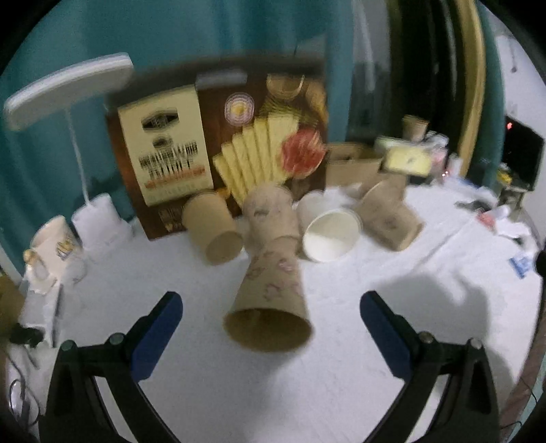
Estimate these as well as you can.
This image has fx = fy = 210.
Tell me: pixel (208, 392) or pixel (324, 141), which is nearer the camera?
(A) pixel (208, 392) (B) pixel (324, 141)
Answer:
A
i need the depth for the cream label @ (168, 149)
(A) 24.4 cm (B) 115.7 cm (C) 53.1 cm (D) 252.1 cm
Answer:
A
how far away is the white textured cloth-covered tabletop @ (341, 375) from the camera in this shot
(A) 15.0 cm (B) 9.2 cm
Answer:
A
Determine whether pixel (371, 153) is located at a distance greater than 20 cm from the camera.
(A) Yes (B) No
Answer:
A
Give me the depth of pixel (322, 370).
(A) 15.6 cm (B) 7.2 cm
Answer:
A
